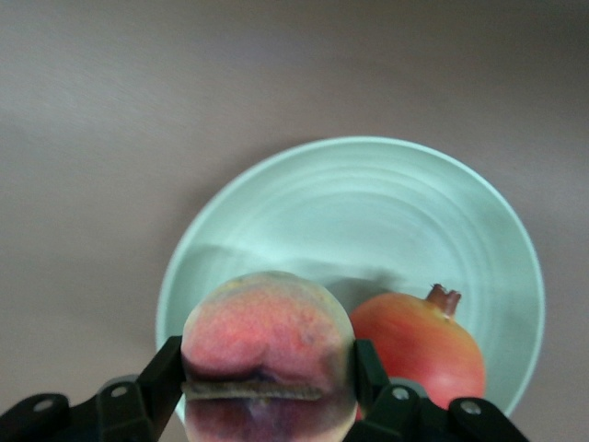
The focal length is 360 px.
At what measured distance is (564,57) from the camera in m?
0.222

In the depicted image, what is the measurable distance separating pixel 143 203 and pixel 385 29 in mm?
178

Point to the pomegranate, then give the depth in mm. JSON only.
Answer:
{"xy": [422, 345], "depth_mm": 180}

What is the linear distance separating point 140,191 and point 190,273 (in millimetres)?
59

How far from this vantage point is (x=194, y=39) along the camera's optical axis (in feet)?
0.664

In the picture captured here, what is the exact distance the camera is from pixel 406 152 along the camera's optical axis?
0.653 ft

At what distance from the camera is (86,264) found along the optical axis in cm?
21.7

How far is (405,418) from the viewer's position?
0.323 feet

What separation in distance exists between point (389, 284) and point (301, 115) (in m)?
0.121

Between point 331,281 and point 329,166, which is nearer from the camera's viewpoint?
point 329,166

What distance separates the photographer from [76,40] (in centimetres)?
19.7

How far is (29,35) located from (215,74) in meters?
0.102

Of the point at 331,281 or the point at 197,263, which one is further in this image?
the point at 331,281

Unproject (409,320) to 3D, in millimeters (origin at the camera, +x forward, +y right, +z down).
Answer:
(189, 60, 52)

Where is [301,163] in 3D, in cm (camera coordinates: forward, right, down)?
(19.9, 0.3, -3.3)

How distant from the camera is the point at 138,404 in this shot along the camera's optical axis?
0.342 ft

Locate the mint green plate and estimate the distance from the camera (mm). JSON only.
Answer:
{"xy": [368, 203], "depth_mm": 221}

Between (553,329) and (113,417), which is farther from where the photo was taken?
(553,329)

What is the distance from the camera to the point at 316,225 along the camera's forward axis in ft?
0.722
